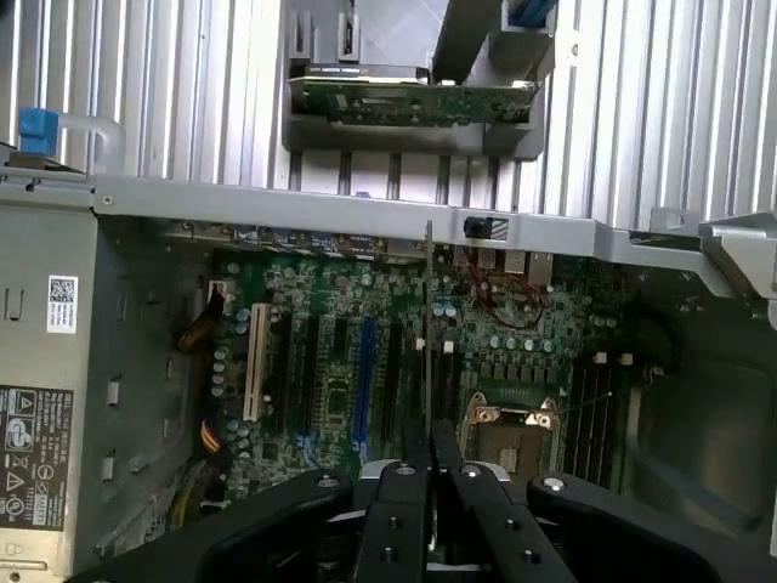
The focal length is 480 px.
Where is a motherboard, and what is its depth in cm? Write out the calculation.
Pixel: (317, 363)
Opposite edges: (209, 375), (584, 367)
Size in the image = √((584 - 209)² + (375 - 367)²) = 375 px
True size ≈ 28.4 cm
Depth = focal length × true size / size in the image = 480 × 28.4 / 375 = 36.4 cm
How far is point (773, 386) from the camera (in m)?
0.242
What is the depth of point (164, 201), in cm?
20.7
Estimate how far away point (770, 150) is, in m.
0.389
